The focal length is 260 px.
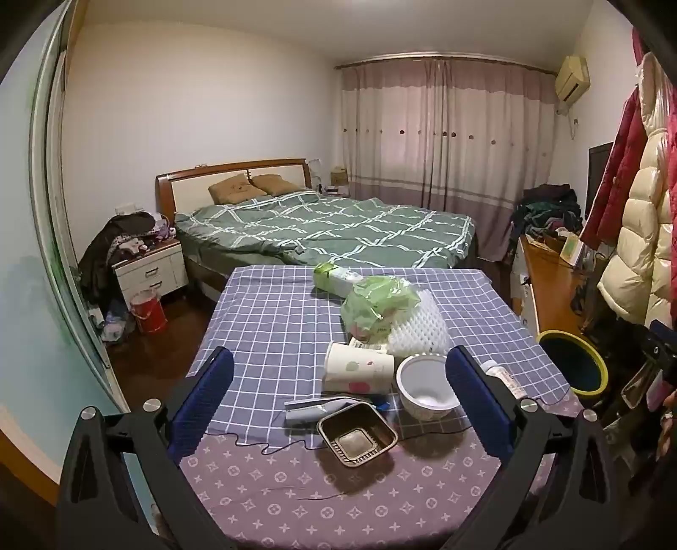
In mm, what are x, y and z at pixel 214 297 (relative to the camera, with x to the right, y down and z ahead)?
(-848, 128, 1689)

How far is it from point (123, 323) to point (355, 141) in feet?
11.116

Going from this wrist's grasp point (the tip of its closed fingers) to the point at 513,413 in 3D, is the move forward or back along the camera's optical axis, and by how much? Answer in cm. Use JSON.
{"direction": "back", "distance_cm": 7.3}

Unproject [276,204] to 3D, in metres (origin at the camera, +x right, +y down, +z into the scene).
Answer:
(-0.531, -0.668, 2.236)

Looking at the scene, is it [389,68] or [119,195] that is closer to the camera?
[119,195]

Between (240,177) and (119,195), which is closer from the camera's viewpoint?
(119,195)

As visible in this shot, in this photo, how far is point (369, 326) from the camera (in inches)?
14.70

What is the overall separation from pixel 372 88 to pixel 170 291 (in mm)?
3371

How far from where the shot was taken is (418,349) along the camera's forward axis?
1.059 ft

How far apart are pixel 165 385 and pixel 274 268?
1.101m

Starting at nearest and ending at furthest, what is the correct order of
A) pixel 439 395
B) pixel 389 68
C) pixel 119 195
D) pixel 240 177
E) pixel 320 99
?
1. pixel 439 395
2. pixel 119 195
3. pixel 240 177
4. pixel 389 68
5. pixel 320 99

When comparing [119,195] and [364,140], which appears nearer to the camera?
[119,195]

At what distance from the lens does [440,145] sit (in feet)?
8.680

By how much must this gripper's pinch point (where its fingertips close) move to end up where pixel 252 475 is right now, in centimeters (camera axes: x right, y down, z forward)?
(-8.8, 17.2, 7.6)

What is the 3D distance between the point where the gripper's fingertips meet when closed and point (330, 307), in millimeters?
380

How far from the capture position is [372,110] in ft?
9.606

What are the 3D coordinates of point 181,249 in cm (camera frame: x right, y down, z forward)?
(-118.1, -22.3, 173.6)

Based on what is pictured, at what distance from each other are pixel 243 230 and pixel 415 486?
5.480 ft

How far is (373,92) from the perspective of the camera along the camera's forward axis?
2816 mm

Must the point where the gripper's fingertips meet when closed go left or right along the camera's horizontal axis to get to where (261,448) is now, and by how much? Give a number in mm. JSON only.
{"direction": "left", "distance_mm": 83}

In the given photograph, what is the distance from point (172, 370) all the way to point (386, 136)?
336.0 cm

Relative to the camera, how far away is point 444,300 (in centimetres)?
53.4

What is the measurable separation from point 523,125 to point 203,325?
3.658 m

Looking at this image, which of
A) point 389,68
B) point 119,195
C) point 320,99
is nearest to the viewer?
point 119,195

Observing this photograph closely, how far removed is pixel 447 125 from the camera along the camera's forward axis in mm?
2492

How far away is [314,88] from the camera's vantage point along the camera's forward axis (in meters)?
2.798

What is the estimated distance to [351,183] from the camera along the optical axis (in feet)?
11.404
